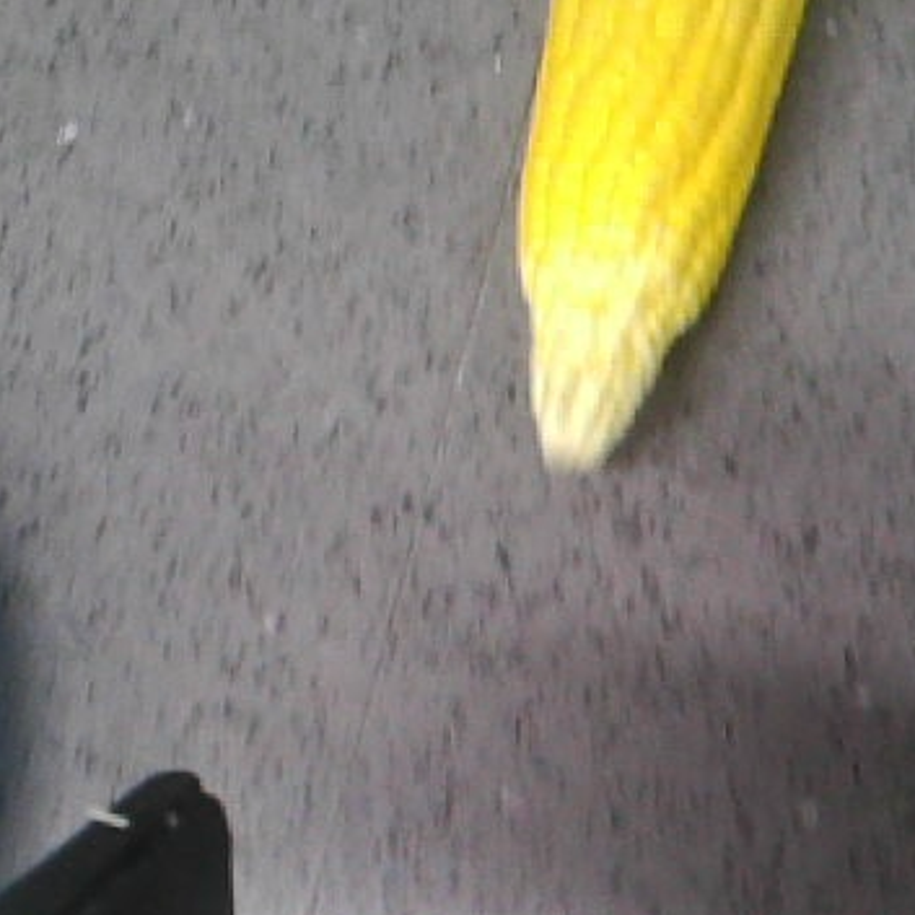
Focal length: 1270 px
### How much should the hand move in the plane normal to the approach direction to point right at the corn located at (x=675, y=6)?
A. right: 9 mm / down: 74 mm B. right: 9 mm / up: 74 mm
B

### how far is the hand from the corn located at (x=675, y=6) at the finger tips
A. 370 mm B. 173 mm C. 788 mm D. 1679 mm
B

